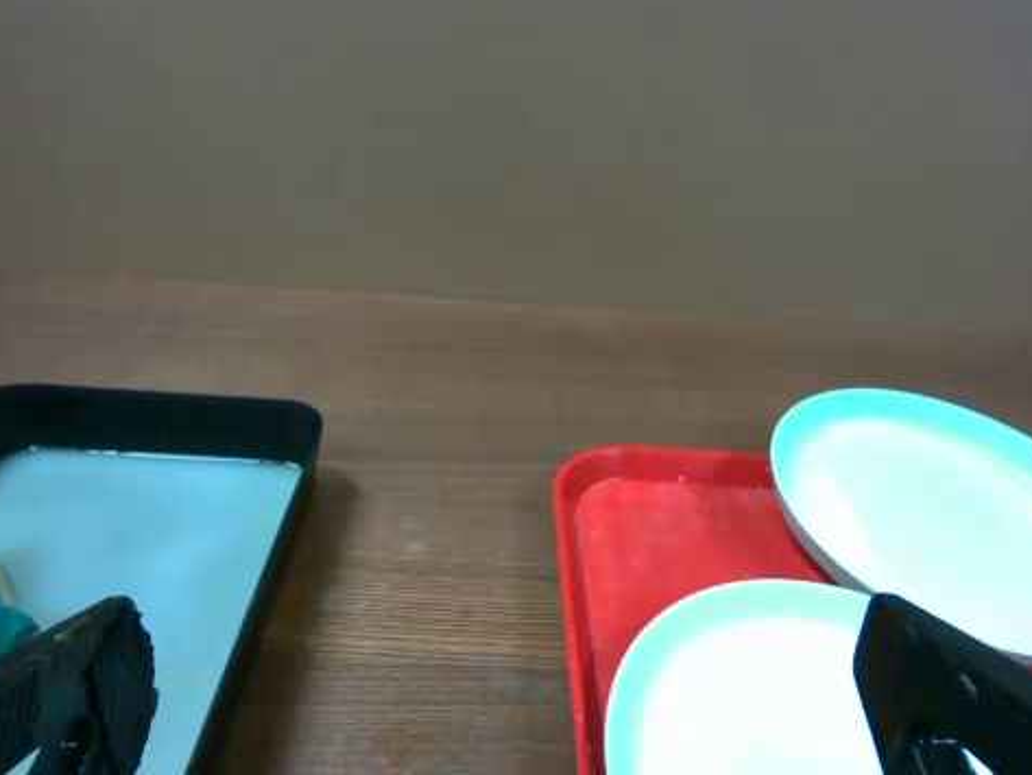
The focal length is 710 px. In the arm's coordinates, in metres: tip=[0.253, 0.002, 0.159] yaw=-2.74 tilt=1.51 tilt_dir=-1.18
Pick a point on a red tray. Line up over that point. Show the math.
Red tray: at (670, 522)
Where the gripper would land: below the picture
Offset right in the picture ~ 0.102 m
Offset up in the picture ~ 0.226 m
Picture right, in the arm's axes = (cos(yaw), sin(yaw)) = (cos(-2.74), sin(-2.74)) = (-0.920, -0.391)
Picture up, in the arm's axes = (-sin(yaw), cos(yaw)) = (0.391, -0.920)
Move = offset right * picture right + offset up * picture up = 0.102 * (-0.920, -0.391) + 0.226 * (0.391, -0.920) = (-0.005, -0.248) m
New position = tip + move = (0.253, 0.002) + (-0.005, -0.248) = (0.248, -0.246) m
Length of the move = sqrt((-0.005)**2 + (-0.248)**2) = 0.248 m
Already lined up (within 0.02 m)? 0.248 >= 0.02, so no
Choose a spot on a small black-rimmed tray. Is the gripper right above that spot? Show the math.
Small black-rimmed tray: at (127, 492)
Where the gripper would land: below the picture
Offset right in the picture ~ -0.181 m
Offset up in the picture ~ 0.223 m
Picture right, in the arm's axes = (cos(yaw), sin(yaw)) = (cos(-2.74), sin(-2.74)) = (-0.920, -0.391)
Picture up, in the arm's axes = (-sin(yaw), cos(yaw)) = (0.391, -0.920)
Move = offset right * picture right + offset up * picture up = -0.181 * (-0.920, -0.391) + 0.223 * (0.391, -0.920) = (0.254, -0.134) m
New position = tip + move = (0.253, 0.002) + (0.254, -0.134) = (0.507, -0.132) m
Length of the move = sqrt(0.254**2 + (-0.134)**2) = 0.287 m
Lined up (within 0.02 m)? 0.287 >= 0.02, so no
